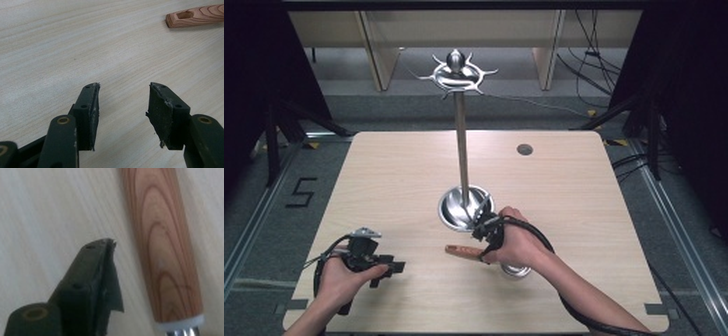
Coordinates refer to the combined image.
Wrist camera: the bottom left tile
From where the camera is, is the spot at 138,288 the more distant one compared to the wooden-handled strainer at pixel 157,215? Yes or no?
yes
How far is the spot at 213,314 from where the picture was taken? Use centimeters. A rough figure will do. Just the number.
14
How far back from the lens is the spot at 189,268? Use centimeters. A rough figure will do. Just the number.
12
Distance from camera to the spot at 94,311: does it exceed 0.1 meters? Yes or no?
no
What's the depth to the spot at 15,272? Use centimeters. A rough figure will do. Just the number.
15
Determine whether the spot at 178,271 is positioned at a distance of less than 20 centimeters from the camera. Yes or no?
yes
